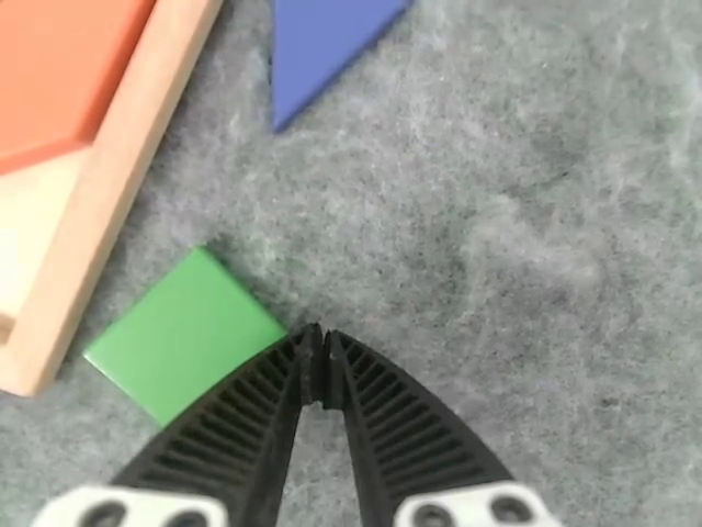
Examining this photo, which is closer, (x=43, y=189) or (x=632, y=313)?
(x=43, y=189)

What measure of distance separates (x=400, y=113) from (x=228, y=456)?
88 mm

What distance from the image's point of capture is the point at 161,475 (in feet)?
0.254

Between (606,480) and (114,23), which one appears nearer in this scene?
(114,23)

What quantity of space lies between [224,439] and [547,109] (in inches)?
4.36

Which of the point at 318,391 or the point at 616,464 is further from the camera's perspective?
the point at 616,464

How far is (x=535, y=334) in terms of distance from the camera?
133mm

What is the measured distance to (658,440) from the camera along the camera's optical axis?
13.9cm

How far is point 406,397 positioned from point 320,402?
0.035 metres

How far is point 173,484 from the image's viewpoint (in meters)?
0.076

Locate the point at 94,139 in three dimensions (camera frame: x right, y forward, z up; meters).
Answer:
(-0.056, 0.112, 0.026)

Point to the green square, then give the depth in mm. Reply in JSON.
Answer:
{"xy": [181, 347], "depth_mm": 112}

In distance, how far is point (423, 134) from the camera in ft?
0.418

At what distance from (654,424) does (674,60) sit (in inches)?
3.90

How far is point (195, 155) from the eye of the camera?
0.121 metres

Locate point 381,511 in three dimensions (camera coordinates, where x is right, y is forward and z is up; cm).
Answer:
(0.5, 7.5, -3.8)

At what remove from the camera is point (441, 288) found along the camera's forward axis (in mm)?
130

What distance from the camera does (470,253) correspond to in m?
0.129

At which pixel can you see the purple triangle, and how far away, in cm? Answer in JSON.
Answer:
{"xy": [324, 38], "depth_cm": 11.6}
